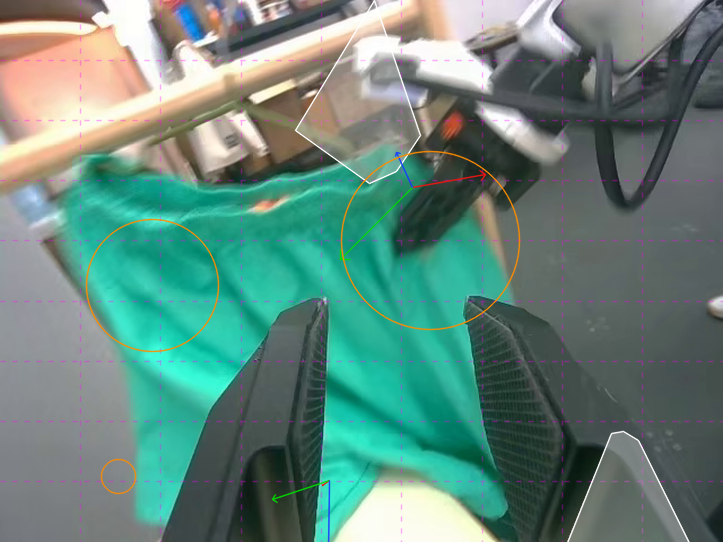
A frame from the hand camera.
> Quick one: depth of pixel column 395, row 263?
0.302 meters
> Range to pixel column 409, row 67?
0.248 meters
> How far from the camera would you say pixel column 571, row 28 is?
0.240 meters
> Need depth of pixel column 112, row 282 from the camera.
0.264 meters
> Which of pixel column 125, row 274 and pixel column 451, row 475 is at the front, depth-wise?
pixel column 125, row 274
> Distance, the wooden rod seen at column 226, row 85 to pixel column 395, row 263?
0.166 meters
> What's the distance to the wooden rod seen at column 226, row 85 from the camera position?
0.299 meters
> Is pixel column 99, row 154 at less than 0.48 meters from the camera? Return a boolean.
true
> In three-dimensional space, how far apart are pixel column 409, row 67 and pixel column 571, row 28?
0.089 meters
